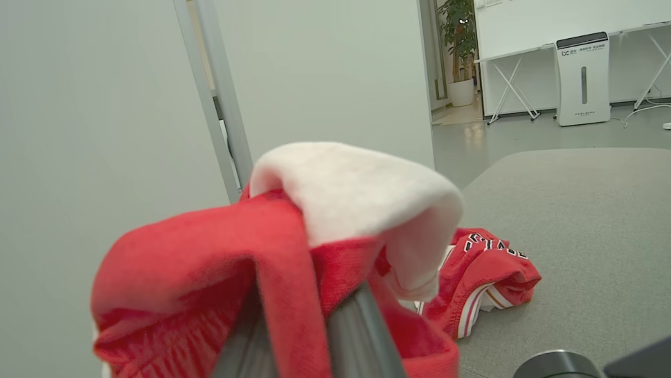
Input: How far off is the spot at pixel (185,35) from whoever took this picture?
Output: 59.8 centimeters
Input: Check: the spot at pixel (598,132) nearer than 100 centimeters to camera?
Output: nope
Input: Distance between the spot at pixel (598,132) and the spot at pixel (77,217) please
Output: 308.9 centimeters
